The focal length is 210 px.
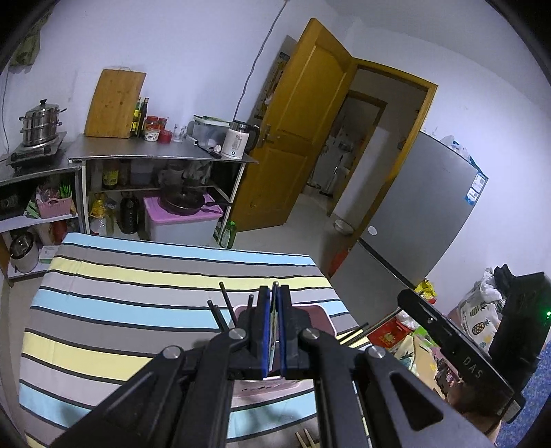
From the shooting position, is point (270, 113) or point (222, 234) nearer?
point (270, 113)

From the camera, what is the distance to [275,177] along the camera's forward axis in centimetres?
178.6

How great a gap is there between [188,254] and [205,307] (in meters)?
0.17

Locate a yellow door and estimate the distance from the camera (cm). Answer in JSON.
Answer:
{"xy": [303, 138], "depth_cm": 169.0}

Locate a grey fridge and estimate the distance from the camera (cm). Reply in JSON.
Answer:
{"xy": [430, 207], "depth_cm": 89.7}

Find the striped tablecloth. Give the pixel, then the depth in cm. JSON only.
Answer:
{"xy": [120, 293], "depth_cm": 31.9}

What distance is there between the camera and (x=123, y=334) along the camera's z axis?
261 mm

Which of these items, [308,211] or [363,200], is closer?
[363,200]

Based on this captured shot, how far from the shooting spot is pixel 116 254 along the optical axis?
394mm

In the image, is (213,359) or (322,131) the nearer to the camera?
(213,359)

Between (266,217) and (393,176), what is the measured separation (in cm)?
123.5

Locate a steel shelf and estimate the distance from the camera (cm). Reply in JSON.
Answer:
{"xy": [158, 155], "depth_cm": 90.8}

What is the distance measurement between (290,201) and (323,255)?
0.66 m

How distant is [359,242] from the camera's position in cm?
123.3

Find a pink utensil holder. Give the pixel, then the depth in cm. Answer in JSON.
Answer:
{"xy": [322, 315], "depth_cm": 30.8}

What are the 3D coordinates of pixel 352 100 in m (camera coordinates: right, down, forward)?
(1.312, -2.242, 2.779)

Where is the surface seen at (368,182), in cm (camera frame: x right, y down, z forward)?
(135.4, -76.1, 269.8)

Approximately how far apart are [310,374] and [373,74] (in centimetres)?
359.1

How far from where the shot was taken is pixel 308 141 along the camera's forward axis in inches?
68.89

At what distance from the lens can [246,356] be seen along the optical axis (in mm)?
71

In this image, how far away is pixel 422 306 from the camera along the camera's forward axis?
0.14 metres

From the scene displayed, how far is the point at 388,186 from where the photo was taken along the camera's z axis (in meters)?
1.45
